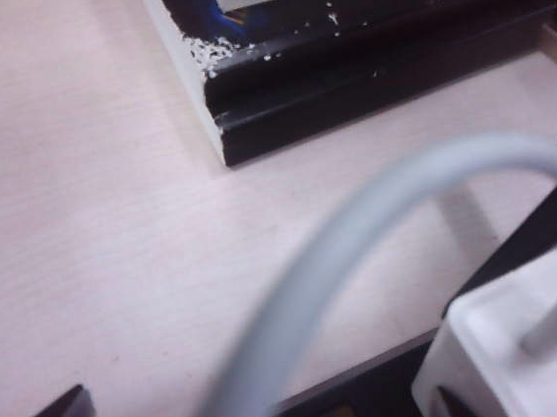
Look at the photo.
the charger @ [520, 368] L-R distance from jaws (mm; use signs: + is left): -49
